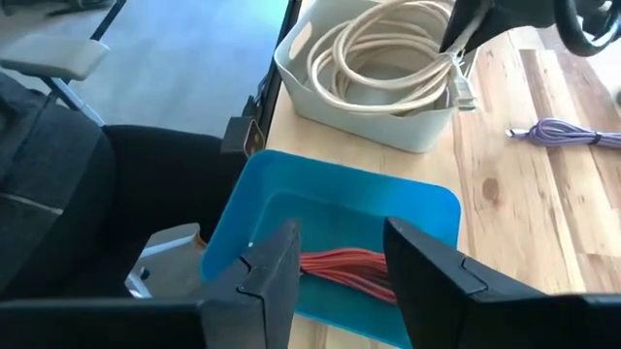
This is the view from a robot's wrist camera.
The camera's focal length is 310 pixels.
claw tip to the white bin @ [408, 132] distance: 234 mm
